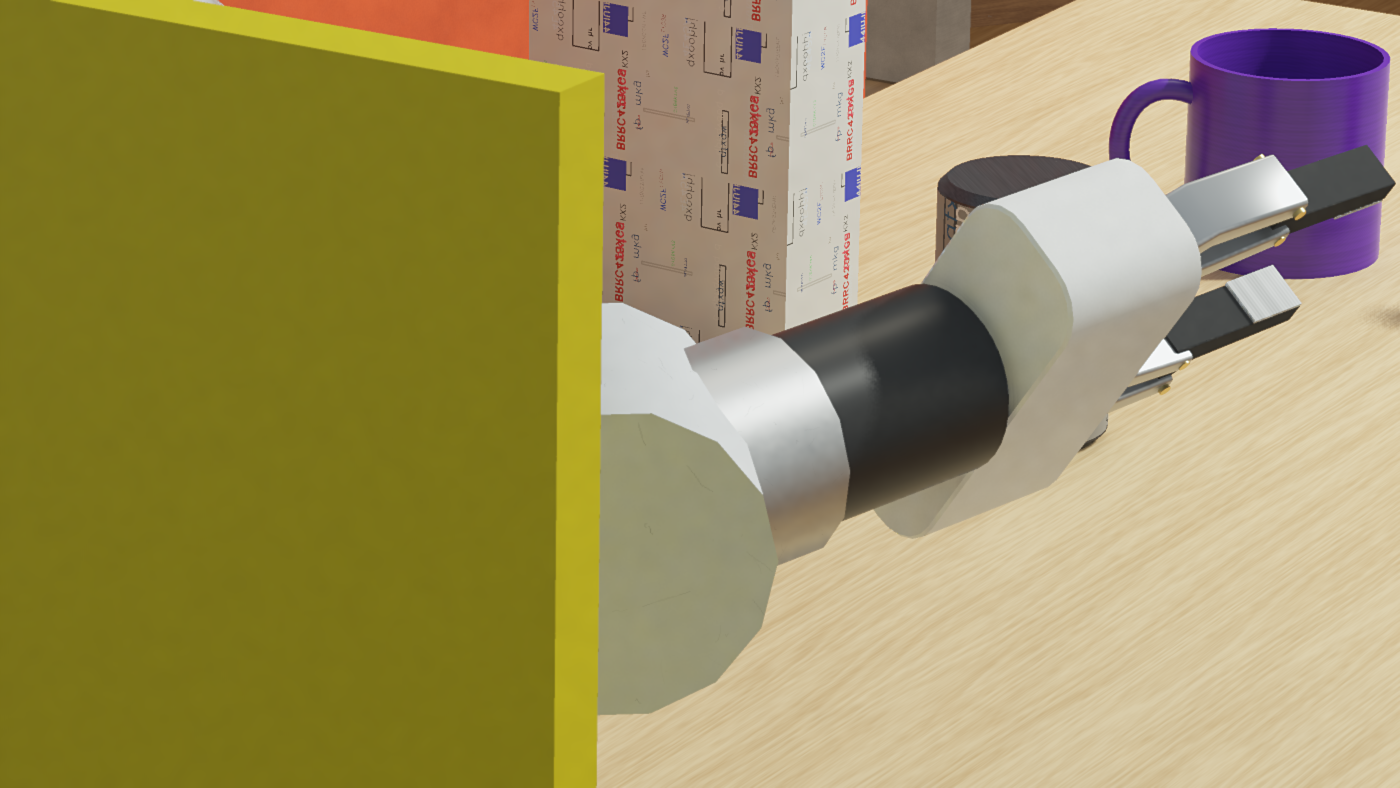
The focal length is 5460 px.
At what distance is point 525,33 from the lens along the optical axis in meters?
2.79

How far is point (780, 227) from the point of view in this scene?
2324 mm

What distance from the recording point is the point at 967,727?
1.97m

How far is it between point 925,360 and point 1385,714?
332 millimetres

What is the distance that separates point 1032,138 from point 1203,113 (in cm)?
22.0

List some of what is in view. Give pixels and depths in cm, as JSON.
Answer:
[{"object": "mug", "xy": [1283, 117], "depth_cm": 245.4}]

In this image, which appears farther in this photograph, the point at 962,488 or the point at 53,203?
the point at 962,488

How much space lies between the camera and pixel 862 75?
234.8 centimetres

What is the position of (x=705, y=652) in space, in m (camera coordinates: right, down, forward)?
(0.002, 0.078, 1.651)

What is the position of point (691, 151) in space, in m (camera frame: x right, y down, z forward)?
(-0.004, -0.104, 2.341)

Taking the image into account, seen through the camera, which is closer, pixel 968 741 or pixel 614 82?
pixel 968 741

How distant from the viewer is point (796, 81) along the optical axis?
230.5 cm

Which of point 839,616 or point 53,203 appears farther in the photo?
point 839,616

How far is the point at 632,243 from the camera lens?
2372 millimetres

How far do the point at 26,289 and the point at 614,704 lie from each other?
0.33 metres

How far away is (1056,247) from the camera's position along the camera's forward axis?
1.73m

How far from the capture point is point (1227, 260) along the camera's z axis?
71.17 inches

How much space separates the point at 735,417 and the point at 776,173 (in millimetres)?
645
